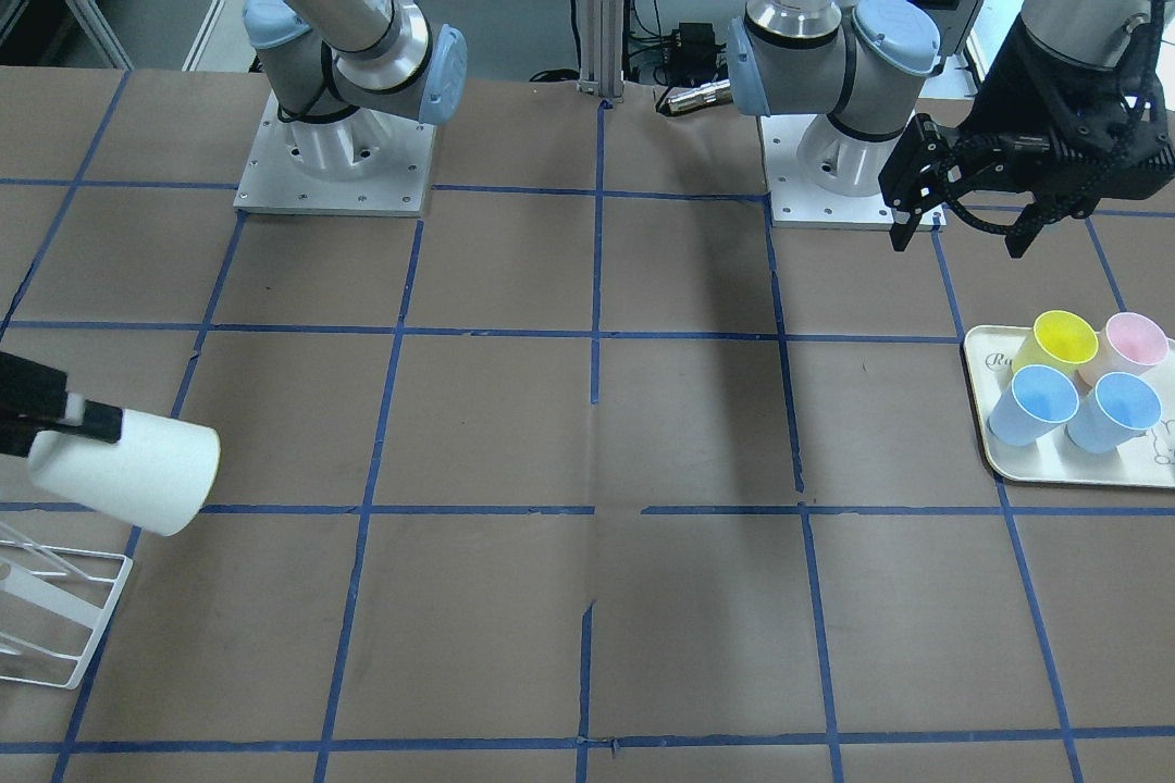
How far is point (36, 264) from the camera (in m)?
0.987
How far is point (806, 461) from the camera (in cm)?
89.4
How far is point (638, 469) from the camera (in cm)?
87.8
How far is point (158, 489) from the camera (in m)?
0.481
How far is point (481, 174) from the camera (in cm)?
109.8
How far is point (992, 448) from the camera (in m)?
0.907
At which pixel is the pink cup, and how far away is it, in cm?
(1128, 343), 94.4 cm
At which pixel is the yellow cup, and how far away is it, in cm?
(1060, 339), 93.7 cm
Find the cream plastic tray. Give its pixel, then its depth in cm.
(991, 352), 98.1 cm
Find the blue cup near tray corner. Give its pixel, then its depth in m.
(1037, 397), 0.905 m
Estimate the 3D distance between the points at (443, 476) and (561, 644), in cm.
23.5
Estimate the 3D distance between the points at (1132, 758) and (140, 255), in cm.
129.1
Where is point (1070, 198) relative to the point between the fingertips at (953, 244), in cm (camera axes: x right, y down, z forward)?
6.7, -2.4, -3.9
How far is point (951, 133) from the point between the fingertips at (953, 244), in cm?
11.0
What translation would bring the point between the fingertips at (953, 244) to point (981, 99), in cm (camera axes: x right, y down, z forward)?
-2.6, -6.7, -10.9
